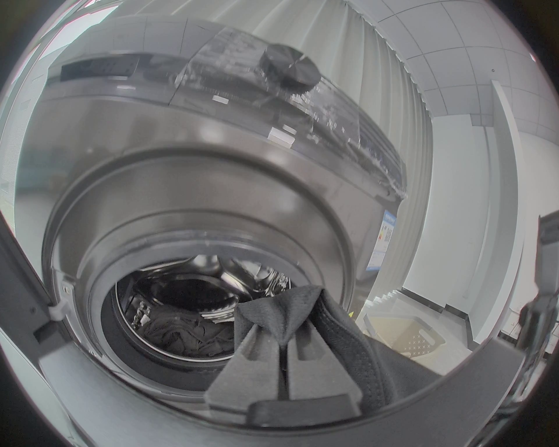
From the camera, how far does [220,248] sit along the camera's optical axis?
0.415 ft

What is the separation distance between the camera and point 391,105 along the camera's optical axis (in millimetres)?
816

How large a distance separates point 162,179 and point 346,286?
0.274 meters

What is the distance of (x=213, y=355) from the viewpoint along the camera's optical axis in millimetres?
257

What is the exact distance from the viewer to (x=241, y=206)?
0.132 meters

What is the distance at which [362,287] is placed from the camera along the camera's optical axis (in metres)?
0.245

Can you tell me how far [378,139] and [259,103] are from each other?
0.187 metres

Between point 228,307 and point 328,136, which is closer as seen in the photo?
point 328,136

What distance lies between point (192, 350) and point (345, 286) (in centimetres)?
35.0

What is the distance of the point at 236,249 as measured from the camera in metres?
0.133

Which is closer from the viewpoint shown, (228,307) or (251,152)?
(251,152)

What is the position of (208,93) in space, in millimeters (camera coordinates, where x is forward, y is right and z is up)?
(88, -54, 100)

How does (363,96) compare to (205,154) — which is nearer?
(205,154)

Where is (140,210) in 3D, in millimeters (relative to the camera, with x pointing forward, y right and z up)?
(95, -111, 10)

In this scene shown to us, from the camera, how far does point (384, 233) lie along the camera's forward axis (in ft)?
0.780

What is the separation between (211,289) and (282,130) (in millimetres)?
477

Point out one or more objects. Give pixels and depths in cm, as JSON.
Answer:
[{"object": "drum", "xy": [192, 291], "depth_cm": 40.2}]

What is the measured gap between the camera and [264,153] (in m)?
0.121
